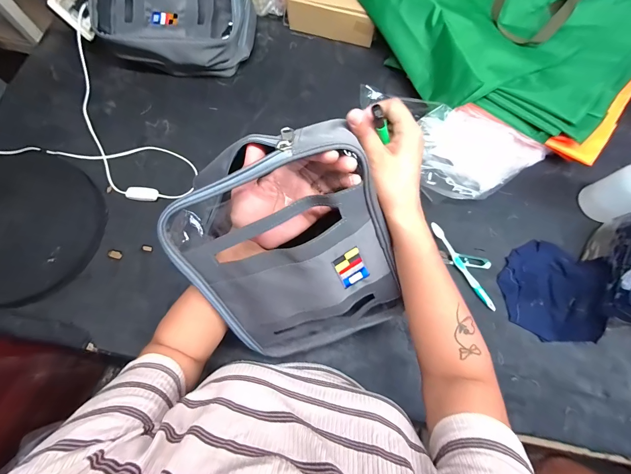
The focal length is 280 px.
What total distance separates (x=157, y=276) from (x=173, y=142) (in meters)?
0.28

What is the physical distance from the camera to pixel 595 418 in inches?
17.49

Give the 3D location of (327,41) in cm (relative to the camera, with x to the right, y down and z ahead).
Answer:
(2.8, -46.7, 66.8)

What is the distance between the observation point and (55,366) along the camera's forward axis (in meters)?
0.87

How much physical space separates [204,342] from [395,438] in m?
0.24

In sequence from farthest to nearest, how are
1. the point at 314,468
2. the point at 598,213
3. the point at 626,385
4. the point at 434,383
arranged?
the point at 598,213 → the point at 626,385 → the point at 434,383 → the point at 314,468

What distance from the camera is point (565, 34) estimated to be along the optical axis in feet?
1.94

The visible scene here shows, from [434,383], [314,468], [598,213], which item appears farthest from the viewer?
[598,213]

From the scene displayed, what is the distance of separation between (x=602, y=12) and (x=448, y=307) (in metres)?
0.76

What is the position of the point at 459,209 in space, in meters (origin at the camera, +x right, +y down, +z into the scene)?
(0.280, -0.054, 0.543)

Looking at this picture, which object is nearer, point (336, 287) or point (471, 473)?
point (471, 473)

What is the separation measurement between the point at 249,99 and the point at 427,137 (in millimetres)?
396

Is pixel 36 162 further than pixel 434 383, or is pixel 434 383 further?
pixel 36 162

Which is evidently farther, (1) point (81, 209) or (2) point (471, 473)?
(1) point (81, 209)

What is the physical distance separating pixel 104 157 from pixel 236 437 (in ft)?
1.94

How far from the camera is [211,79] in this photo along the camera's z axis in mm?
634

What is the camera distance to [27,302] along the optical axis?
1.530 ft

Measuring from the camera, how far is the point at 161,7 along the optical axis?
0.56 m

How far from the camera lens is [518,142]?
56.6 centimetres

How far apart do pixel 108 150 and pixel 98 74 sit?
8.35 inches

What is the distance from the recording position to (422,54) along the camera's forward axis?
564 mm

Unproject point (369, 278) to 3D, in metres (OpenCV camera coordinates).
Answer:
(0.064, 0.049, 0.330)

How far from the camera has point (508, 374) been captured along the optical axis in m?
0.46
